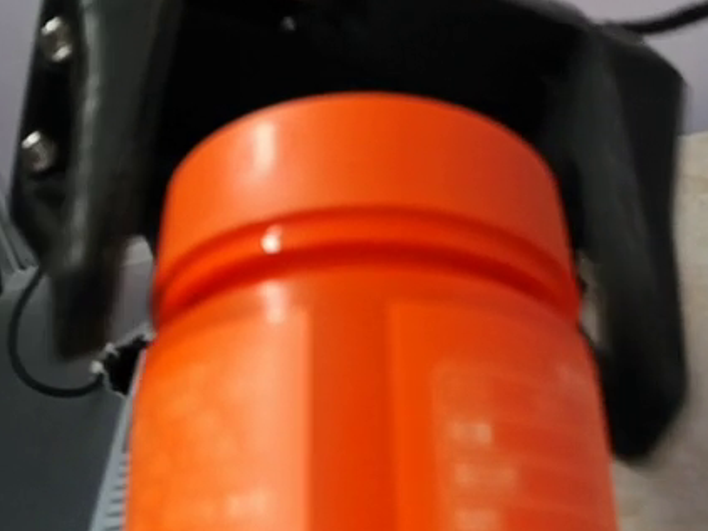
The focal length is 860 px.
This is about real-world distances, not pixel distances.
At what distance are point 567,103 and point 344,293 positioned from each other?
100mm

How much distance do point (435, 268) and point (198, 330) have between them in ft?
0.074

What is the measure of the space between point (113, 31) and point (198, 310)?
49mm

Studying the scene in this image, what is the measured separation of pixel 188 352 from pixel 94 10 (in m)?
0.058

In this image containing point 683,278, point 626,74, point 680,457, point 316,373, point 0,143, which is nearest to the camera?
point 316,373

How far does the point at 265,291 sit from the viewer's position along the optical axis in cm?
7.7

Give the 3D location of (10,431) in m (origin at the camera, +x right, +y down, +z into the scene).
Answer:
(-0.231, 0.112, 0.550)

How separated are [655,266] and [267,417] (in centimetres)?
7.3

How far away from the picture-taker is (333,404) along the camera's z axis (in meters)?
0.069

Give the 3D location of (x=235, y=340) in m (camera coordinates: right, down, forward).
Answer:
(-0.010, 0.007, 0.076)

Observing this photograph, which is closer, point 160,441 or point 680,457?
point 160,441

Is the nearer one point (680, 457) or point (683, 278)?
point (680, 457)

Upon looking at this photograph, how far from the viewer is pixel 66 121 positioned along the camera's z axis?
145 mm

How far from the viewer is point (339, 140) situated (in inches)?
3.26

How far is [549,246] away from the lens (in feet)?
0.279

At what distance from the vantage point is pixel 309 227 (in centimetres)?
7.9

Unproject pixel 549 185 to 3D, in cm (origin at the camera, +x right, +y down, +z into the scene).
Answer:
(2.2, -0.9, 9.4)

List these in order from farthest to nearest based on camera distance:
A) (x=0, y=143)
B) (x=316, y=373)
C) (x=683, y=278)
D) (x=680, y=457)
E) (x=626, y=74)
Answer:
1. (x=0, y=143)
2. (x=683, y=278)
3. (x=680, y=457)
4. (x=626, y=74)
5. (x=316, y=373)

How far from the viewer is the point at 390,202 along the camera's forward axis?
0.078 meters

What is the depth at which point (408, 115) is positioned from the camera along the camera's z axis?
3.35 inches

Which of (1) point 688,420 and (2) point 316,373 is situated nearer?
(2) point 316,373

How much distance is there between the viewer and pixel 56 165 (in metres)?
0.144
